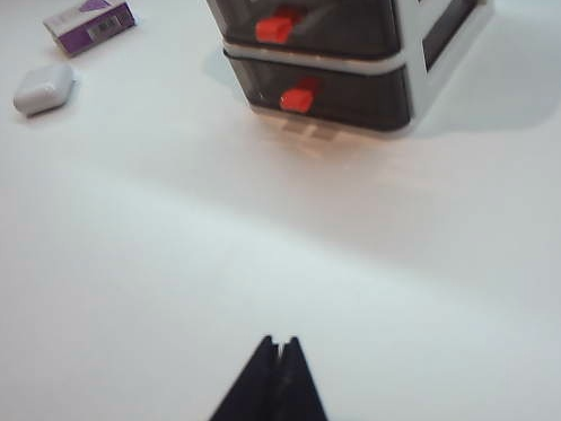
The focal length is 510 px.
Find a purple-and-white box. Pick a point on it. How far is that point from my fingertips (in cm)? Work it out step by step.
Where the fingertips would meet: at (282, 358), depth: about 9.6 cm
Purple-and-white box: at (90, 22), depth: about 50.5 cm
Ahead = object depth - fingertip depth = 50.5 - 9.6 = 40.9 cm
Right of the fingertips: about -22.6 cm
Down from the fingertips: about -17.1 cm
Straight-line distance = sqrt(ahead^2 + right^2 + down^2) = sqrt(40.9^2 + (-22.6)^2 + (-17.1)^2) = 49.8 cm
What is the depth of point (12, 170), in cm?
38.9
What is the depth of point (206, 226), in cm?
29.9
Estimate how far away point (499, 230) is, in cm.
24.9
